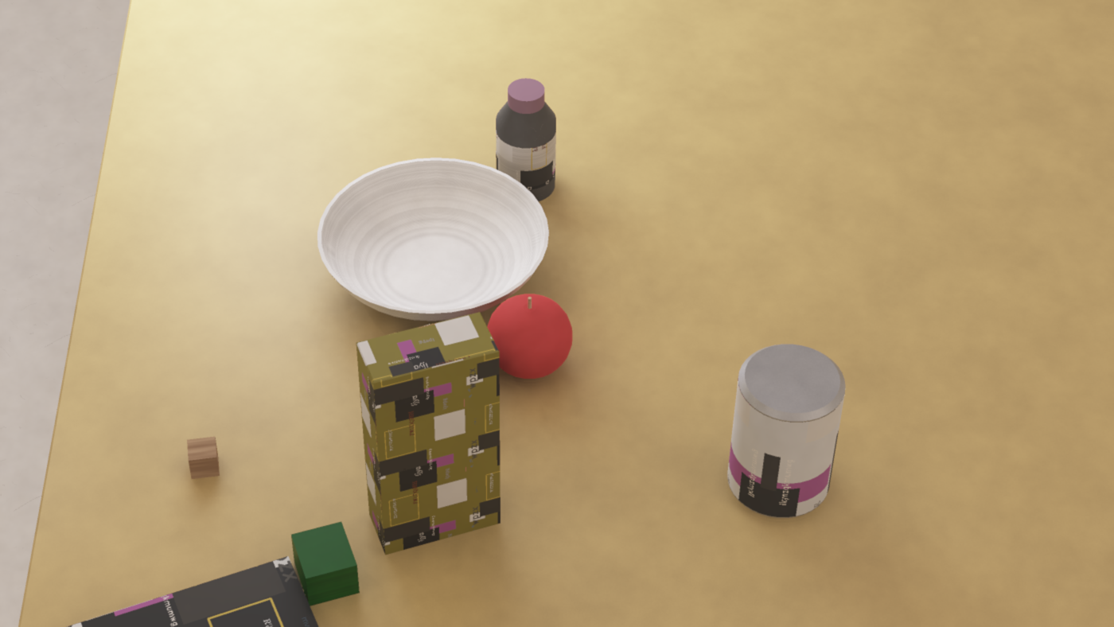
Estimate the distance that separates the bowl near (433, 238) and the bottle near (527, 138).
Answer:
~11 centimeters
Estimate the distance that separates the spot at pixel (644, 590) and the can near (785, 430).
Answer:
~15 centimeters
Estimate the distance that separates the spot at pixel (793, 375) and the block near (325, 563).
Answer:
~35 centimeters
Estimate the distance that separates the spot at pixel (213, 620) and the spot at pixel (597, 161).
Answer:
~56 centimeters
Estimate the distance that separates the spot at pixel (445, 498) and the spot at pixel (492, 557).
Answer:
~6 centimeters
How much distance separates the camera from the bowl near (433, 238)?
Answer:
~166 centimeters
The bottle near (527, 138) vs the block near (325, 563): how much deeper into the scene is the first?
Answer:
~26 centimeters
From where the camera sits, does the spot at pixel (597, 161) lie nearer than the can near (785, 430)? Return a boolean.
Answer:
false
